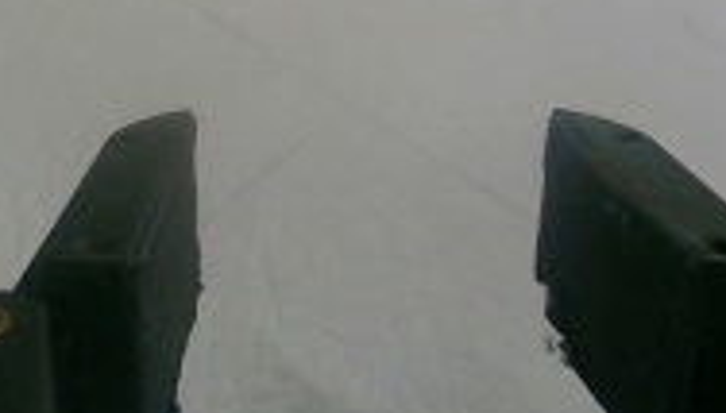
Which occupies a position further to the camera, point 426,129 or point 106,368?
point 426,129

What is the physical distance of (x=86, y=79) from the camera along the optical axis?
19.2cm

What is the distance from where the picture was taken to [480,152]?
18.8 cm

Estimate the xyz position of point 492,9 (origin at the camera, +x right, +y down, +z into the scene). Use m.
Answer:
(0.034, -0.052, 0.220)

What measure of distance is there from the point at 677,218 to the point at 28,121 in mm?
148

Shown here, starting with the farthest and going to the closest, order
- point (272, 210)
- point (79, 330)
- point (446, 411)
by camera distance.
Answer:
point (272, 210), point (446, 411), point (79, 330)

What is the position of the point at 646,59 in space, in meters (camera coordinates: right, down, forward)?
(0.070, -0.037, 0.212)

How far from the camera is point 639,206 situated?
80mm

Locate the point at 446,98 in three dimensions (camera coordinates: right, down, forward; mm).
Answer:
(19, -26, 198)

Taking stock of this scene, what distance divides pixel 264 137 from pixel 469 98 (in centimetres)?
5.0

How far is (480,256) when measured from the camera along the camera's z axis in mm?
170

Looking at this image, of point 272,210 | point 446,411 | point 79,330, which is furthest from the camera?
point 272,210

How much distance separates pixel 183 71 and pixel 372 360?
85 mm

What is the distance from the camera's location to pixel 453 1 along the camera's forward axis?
222mm

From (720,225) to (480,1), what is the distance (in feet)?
0.51

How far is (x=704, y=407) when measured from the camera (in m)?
0.08

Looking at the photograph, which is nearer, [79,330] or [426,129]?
[79,330]

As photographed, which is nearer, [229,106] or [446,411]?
[446,411]

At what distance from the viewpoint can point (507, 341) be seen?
158mm

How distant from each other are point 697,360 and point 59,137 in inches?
5.69

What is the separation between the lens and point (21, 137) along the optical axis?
17.9 cm

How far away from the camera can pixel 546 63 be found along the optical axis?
0.685ft
